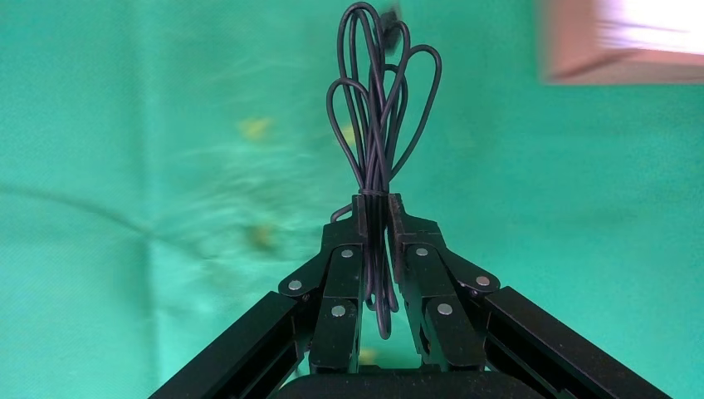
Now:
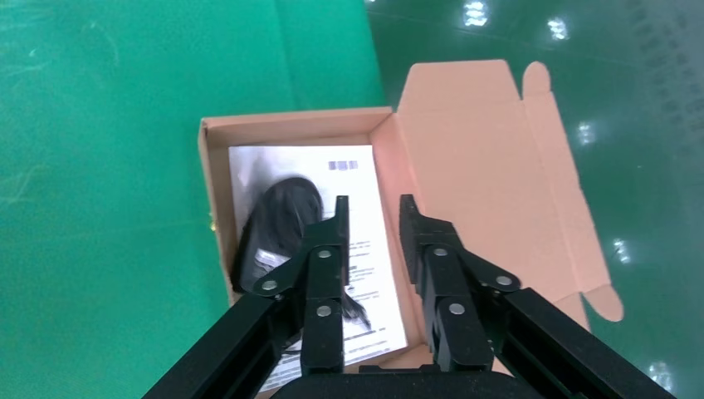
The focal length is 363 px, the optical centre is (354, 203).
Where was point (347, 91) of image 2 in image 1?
out of view
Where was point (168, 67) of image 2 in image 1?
out of view
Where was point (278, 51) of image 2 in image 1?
out of view
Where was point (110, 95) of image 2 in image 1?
out of view
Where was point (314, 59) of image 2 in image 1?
out of view
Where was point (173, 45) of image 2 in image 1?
out of view
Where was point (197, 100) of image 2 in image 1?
out of view
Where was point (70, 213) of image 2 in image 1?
out of view
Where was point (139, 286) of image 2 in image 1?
out of view
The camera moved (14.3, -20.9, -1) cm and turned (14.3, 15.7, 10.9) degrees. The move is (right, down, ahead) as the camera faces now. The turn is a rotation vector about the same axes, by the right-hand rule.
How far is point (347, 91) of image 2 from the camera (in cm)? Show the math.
In image 1: out of view, so can't triangulate
Estimated depth ≈ 37.8 cm
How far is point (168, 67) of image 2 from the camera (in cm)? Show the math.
In image 1: out of view, so can't triangulate
Estimated depth ≈ 30.5 cm
